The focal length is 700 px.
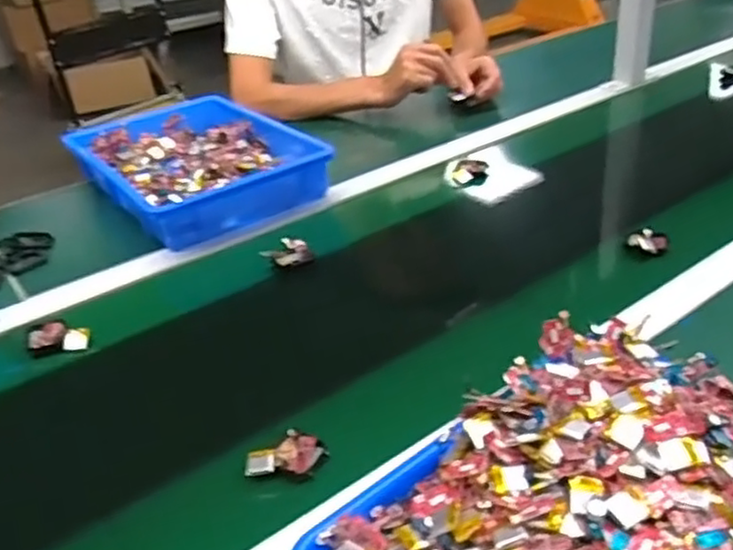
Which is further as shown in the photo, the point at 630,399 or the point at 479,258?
the point at 479,258

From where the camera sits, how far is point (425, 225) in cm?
141.5

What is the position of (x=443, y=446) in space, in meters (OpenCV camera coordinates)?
(0.053, 0.118, 0.475)

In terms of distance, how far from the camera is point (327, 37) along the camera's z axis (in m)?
1.23

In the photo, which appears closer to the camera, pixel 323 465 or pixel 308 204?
pixel 323 465

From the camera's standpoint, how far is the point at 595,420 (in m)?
0.44

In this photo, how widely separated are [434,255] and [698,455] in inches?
41.01

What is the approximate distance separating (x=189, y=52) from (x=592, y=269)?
1.82 m

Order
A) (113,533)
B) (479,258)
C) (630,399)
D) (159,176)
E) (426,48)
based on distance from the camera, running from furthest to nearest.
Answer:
(479,258) → (426,48) → (159,176) → (113,533) → (630,399)

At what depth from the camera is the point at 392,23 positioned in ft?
4.11

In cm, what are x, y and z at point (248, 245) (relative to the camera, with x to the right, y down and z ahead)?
(-13.0, -3.3, 78.4)

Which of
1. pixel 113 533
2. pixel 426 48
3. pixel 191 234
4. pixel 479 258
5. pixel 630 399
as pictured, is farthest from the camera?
pixel 479 258

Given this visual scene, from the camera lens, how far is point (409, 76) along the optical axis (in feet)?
3.47

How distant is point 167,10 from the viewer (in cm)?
250.7

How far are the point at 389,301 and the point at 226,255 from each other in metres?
0.69

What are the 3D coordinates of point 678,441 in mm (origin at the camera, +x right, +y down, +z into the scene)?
(187, 100, 406)

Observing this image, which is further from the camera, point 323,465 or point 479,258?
point 479,258

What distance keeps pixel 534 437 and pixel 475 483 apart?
54 mm

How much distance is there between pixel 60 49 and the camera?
7.681ft

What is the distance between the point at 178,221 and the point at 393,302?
0.69 metres

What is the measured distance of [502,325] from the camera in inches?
58.44

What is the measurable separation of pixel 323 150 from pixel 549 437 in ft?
1.75

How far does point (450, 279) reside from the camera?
144.5 cm
